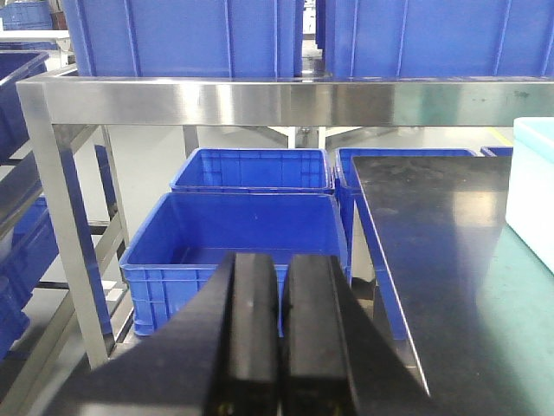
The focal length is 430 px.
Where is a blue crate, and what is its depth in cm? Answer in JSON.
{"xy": [177, 249], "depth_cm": 107.9}
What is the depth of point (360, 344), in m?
0.08
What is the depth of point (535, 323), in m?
0.29
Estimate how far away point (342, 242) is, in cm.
86.6
